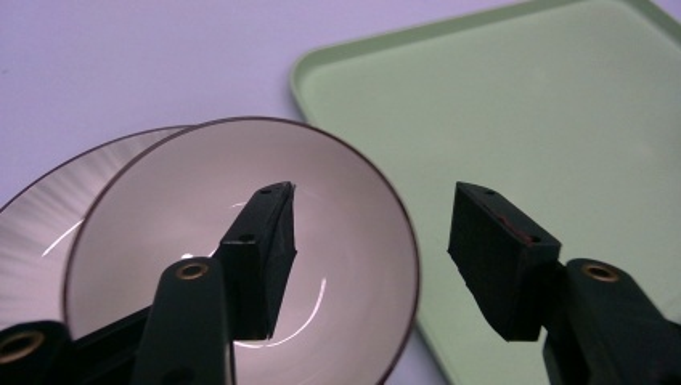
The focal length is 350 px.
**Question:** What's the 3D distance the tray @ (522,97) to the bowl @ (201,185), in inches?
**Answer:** about 9.8 in

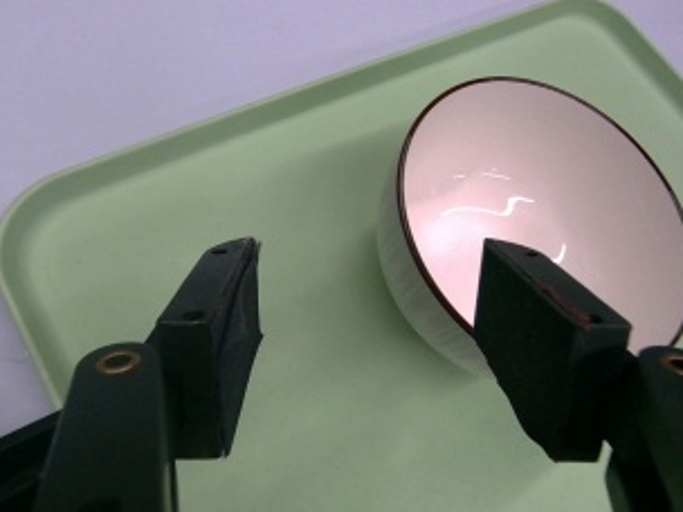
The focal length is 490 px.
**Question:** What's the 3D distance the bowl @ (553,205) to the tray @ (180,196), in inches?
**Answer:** about 6.3 in

